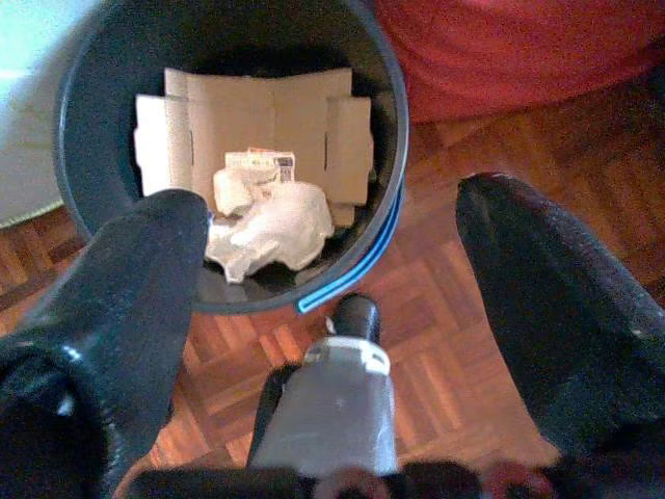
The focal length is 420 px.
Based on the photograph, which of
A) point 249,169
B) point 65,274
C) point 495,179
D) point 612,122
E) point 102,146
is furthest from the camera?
point 612,122

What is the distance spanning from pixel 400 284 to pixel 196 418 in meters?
0.39

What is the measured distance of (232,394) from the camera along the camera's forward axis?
0.65m

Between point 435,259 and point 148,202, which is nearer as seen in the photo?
point 148,202

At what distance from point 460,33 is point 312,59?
15.2 centimetres

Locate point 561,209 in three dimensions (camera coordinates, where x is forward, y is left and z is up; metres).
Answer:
(0.073, -0.040, 0.006)

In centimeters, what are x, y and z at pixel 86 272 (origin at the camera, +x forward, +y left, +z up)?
(6.2, 3.6, -0.5)

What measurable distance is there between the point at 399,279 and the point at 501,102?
278mm

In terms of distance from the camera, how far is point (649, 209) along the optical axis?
0.58 meters

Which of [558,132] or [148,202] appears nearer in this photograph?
[148,202]

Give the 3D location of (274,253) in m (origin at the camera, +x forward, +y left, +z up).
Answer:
(0.439, 0.059, -0.011)

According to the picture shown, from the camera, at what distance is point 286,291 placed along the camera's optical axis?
33.6 centimetres

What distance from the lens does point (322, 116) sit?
44.3 cm

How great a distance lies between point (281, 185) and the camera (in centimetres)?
45.4

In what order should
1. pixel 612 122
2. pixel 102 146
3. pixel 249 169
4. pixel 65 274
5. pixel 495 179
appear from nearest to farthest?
pixel 65 274
pixel 495 179
pixel 102 146
pixel 249 169
pixel 612 122

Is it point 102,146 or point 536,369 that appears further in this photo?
point 102,146

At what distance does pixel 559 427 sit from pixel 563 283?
0.077ft

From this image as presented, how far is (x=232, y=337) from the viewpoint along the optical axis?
647 millimetres

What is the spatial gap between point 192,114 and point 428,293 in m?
0.40

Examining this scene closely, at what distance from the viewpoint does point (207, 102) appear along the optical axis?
0.48m

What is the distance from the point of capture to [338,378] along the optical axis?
0.26 m

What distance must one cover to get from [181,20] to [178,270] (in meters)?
0.41

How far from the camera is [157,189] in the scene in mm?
451
